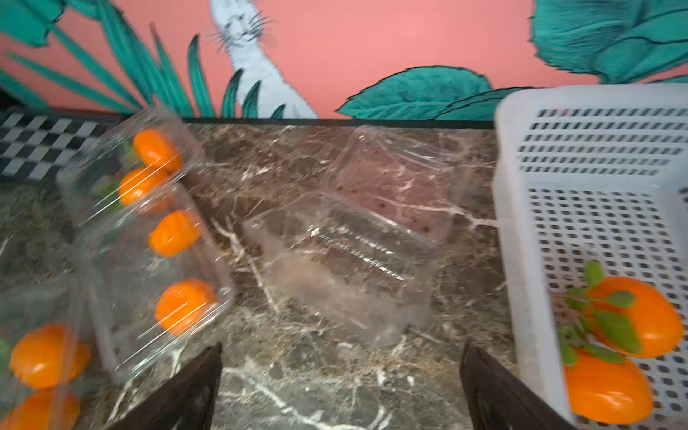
1. From the jaws, how far left or right is the white perforated basket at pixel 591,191?
A) right: 12.5 inches
B) left: 12.5 inches
A)
2. Which one is closer to the fingertips here, the orange at pixel 187,299 or the container at pixel 132,276?
A) the orange
B) the container
A)
3. Robot, how far forward along the gripper's axis is the white perforated basket from your fingertips?
A) 9.1 inches
B) 2.0 inches
C) 4.2 inches
D) 19.4 inches
A)
